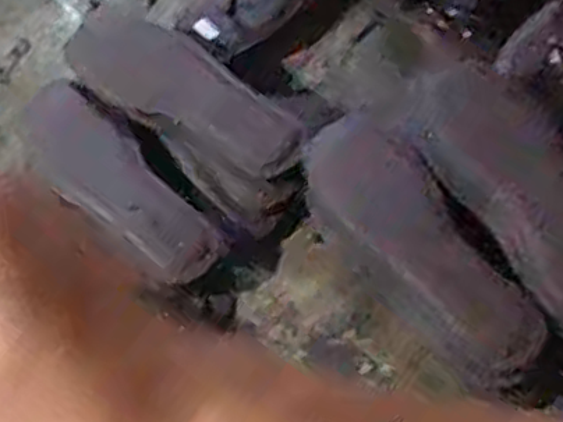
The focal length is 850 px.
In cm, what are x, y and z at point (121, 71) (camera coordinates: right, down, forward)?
(-14.8, -13.0, 78.0)

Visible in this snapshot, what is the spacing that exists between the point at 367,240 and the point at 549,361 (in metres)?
0.17

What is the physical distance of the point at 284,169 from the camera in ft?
2.30

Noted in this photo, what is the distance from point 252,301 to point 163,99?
0.664 ft

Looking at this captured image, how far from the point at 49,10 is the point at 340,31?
11.83 inches

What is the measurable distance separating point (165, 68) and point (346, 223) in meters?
0.23

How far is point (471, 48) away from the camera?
0.79 meters

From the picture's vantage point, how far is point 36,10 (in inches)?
33.87

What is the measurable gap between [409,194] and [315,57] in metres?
0.19

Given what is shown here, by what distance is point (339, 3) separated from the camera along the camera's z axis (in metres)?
0.81

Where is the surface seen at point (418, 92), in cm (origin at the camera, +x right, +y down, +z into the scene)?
(12.7, -11.0, 79.3)

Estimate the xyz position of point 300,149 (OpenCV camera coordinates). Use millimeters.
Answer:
(15, -51, 707)

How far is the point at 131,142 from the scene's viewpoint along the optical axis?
0.74 metres

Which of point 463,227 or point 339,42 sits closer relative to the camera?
point 463,227

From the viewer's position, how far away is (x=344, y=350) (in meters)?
0.68

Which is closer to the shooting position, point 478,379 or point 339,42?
point 478,379

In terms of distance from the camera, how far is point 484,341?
0.69 m

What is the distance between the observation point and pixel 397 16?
80.6 cm

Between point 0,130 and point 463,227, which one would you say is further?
point 0,130

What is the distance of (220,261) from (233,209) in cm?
4.4

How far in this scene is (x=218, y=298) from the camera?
68.6 centimetres
